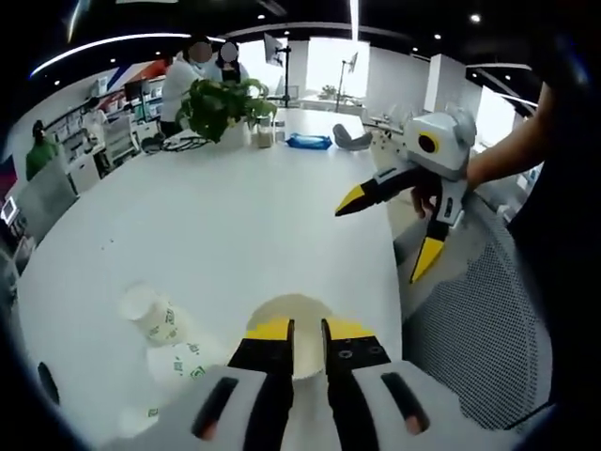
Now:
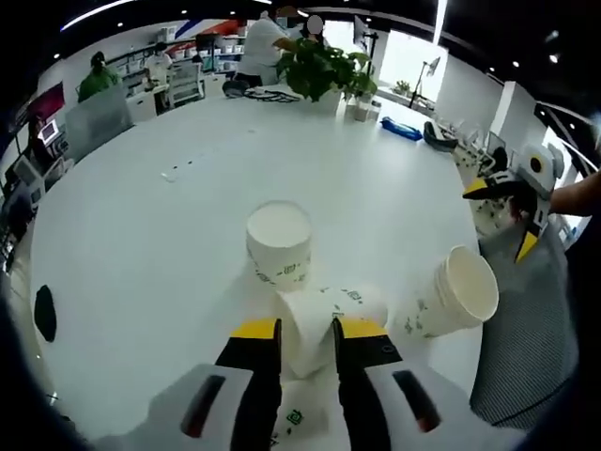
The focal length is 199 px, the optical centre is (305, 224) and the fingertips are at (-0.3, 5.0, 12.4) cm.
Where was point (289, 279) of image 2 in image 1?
[161, 337]
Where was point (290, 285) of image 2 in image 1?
[164, 341]
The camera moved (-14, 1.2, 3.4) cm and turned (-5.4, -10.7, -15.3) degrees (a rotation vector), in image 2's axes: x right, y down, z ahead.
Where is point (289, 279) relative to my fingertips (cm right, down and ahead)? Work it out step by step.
Same point in image 1: (161, 337)
Lens distortion: too large to triangulate
Depth ~ 16.8 cm
Right of the camera ~ -1.4 cm
Down from the camera ~ 4.8 cm
From the fingertips = (right, down, depth) - fingertips = (-1.4, 4.8, 16.8) - (-0.3, 5.0, 12.4) = (-1.1, -0.2, 4.4) cm
Would the fingertips close on that exact spot? no
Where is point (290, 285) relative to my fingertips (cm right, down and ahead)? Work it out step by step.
Same point in image 1: (164, 341)
Lens distortion: too large to triangulate
Depth ~ 17.5 cm
Right of the camera ~ -1.4 cm
Down from the camera ~ 5.5 cm
From the fingertips = (right, down, depth) - fingertips = (-1.4, 5.5, 17.5) - (-0.3, 5.0, 12.4) = (-1.1, 0.5, 5.1) cm
Would the fingertips close on that exact spot? no
